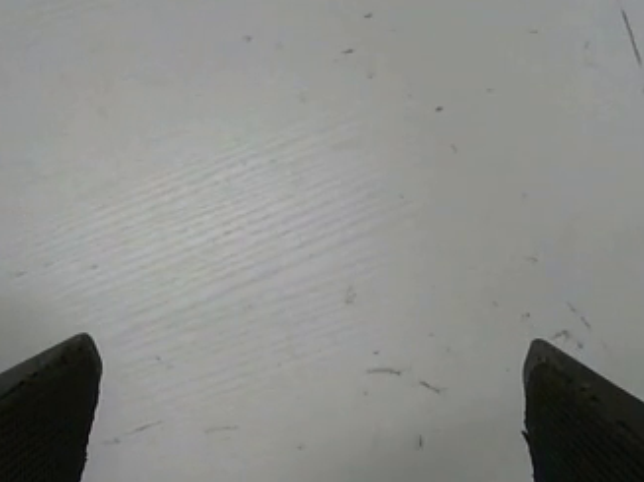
Operator: How far away from the viewer does the spot at pixel (578,0) sit?
[A] 39.3 centimeters [B] 58.8 centimeters
Robot: [A]
Operator: Camera-to-spot at pixel (186,242) range?
[A] 37.3 centimeters [B] 26.1 centimeters
Robot: [A]
Operator: what is distance between the spot at pixel (578,0) and the spot at pixel (564,32)
[A] 3.9 centimeters [B] 1.9 centimeters
Robot: [B]
Operator: what's the real distance the spot at pixel (186,242) to the spot at pixel (251,272)
[A] 0.4 centimeters [B] 1.7 centimeters [C] 3.5 centimeters [D] 0.8 centimeters
Robot: [C]
Operator: how far away is the spot at pixel (390,168) from the camera in this shot
[A] 330.8 centimeters [B] 77.7 centimeters [C] 37.7 centimeters [D] 160.3 centimeters
Robot: [C]
Operator: camera to the spot at pixel (128,421) distance pls
[A] 9.7 centimeters [B] 18.5 centimeters [C] 35.5 centimeters [D] 68.0 centimeters
Robot: [C]
